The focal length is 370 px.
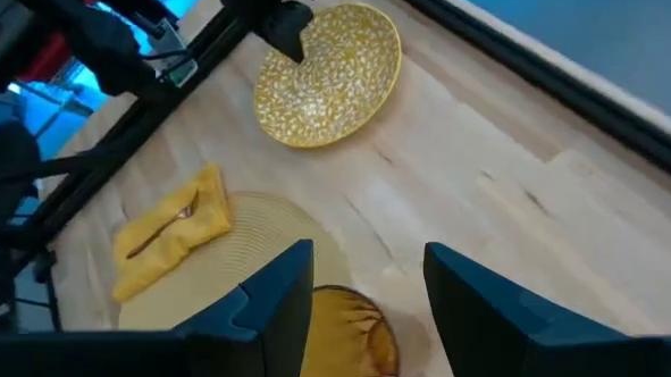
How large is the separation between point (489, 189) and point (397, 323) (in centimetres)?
16.3

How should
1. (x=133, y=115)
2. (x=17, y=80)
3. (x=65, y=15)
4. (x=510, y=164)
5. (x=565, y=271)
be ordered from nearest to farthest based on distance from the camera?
(x=565, y=271) < (x=510, y=164) < (x=65, y=15) < (x=133, y=115) < (x=17, y=80)

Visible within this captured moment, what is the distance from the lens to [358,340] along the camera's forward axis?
14.68 inches

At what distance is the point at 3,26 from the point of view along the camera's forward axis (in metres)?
0.732

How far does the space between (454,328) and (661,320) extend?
31.0 centimetres

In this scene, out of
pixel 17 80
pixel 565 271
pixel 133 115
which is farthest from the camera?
pixel 17 80

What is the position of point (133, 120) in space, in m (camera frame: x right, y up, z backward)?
(-0.358, 0.120, -0.652)

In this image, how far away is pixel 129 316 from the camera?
0.524 metres

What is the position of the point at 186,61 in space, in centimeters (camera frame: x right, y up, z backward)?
(-25.0, 21.3, -62.2)

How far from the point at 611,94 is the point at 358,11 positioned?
0.316 m

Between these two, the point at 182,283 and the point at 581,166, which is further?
the point at 182,283

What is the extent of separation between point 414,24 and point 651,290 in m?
0.378

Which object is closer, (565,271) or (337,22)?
(565,271)

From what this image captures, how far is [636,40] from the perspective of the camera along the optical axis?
0.351 metres

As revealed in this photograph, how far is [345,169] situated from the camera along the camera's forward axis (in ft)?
1.473

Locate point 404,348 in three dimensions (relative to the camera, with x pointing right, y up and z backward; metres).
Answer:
(0.067, -0.155, -0.354)

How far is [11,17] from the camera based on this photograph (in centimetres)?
73.2

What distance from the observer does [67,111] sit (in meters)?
2.055

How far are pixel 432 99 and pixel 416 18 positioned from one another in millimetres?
125

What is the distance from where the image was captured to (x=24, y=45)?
752 millimetres

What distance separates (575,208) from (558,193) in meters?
0.019

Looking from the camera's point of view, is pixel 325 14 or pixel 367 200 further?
pixel 325 14

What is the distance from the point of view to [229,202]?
1.679 feet
